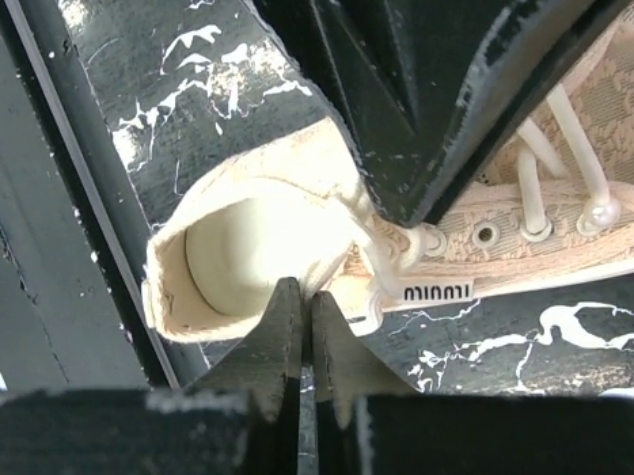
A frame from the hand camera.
In this image, which is closer: the surface at 532,243 or the surface at 94,367? Tell me briefly.
The surface at 532,243 sits closer.

Is the surface at 53,3 at a shallower depth than the surface at 573,177? (yes/no)
No

How much farther than the surface at 342,254 is the surface at 101,182 from the camera in mm? Tell me briefly.
The surface at 101,182 is farther by 143 millimeters.

Depth to the surface at 101,225, please. (Unit: mm) Tell me briefly.
Looks like 304 millimeters.

The surface at 532,243 and the surface at 573,177: distance in mm? Tell me briefly.
Somewhere around 23 millimeters.

